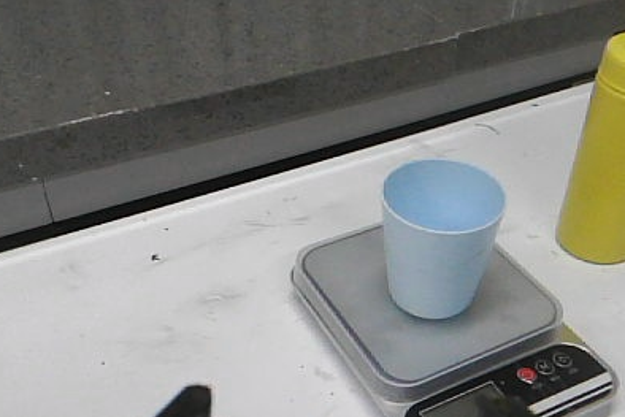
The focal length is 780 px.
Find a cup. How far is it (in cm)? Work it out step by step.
Position in the image: (441, 205)
Edges: (444, 160), (444, 317)
Size in pixels = 317 − 160 = 157 px
Actual size ≈ 10.0 cm
Distance from the camera = focal length × actual size / size in pixels = 780 × 10.0 / 157 = 49.7 cm
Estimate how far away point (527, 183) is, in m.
0.695
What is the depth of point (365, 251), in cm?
55.3
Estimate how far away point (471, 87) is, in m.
0.763
